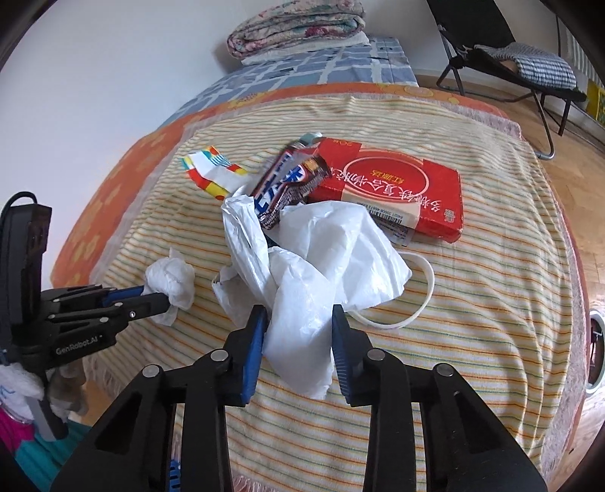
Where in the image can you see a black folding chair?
(474, 25)

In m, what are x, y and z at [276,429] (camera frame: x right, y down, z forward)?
(-0.014, 0.121, 0.124)

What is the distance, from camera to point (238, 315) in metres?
0.13

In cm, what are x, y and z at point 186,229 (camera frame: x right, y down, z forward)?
(-12.7, -2.5, 24.5)

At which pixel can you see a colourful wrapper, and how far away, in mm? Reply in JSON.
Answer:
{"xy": [213, 172], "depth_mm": 190}

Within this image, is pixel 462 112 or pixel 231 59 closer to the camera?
pixel 462 112

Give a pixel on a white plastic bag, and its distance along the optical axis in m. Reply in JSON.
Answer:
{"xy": [321, 257], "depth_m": 0.119}

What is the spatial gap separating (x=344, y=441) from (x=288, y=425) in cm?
3.9

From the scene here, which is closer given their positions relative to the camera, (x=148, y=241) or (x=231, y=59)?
(x=148, y=241)

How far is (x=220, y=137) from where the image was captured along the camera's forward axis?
0.34m

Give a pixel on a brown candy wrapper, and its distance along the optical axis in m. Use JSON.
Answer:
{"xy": [287, 185], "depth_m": 0.155}

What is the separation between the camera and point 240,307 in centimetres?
13.2

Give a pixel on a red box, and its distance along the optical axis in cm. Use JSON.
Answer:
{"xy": [397, 185], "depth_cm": 16.4}

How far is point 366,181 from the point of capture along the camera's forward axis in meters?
0.17

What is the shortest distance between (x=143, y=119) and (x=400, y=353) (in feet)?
3.68

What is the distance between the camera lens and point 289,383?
109mm

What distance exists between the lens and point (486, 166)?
0.18 metres

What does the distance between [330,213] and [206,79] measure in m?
1.34

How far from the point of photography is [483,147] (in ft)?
0.66

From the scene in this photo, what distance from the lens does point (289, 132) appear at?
0.29 m

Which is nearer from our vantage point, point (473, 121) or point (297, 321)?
point (297, 321)

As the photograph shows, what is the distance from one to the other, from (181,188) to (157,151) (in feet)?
1.07
